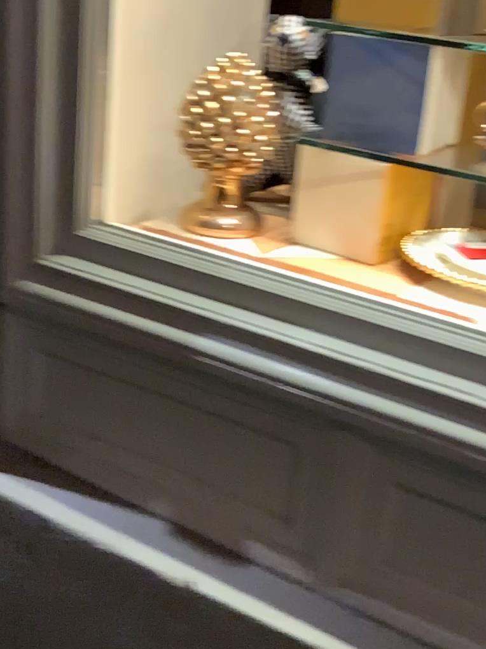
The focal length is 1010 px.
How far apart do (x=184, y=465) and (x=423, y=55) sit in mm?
597

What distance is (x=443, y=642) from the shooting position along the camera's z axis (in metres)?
1.10

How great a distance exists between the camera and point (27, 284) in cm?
132

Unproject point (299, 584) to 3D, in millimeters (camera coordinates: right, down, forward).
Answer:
(66, 299, 1181)

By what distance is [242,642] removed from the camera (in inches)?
46.0

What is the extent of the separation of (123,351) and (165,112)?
393 millimetres

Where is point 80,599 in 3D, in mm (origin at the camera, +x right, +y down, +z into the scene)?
(-205, 347, 1310)

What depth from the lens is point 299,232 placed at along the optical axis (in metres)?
1.39

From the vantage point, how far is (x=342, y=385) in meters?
1.09

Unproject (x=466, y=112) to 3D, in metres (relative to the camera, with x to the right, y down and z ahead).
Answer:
(0.30, -0.29, 1.35)

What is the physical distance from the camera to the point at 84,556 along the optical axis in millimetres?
1279

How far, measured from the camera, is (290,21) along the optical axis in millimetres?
1455

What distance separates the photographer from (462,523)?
1074 millimetres

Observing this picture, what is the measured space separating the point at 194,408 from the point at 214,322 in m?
0.12

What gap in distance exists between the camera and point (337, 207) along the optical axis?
1.35m
